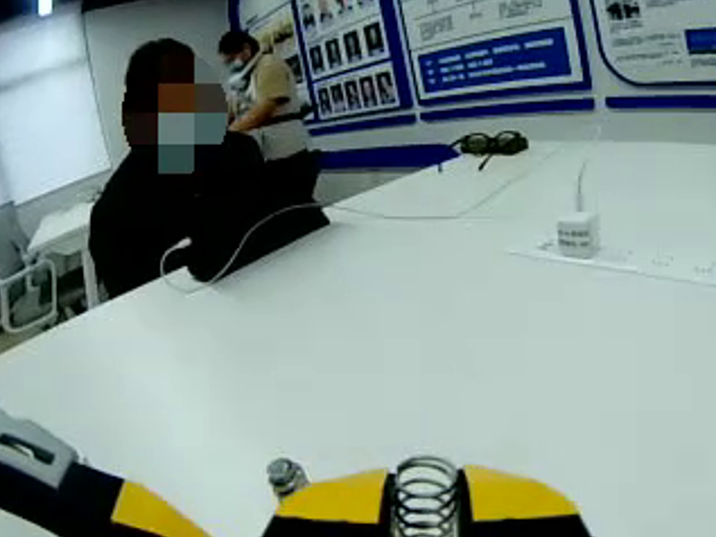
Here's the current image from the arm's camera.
The camera is separated from point (658, 292) by 32.3 centimetres.
Measured from the camera, the farther of point (647, 332) and point (274, 481) is point (647, 332).
Between point (346, 188) and point (193, 511), the one closer to the camera is point (193, 511).
Seen from the camera, of point (563, 145) and point (281, 314) the further one is point (563, 145).
A string stretched from point (658, 292) to point (647, 332) would measure 6.3 centimetres.
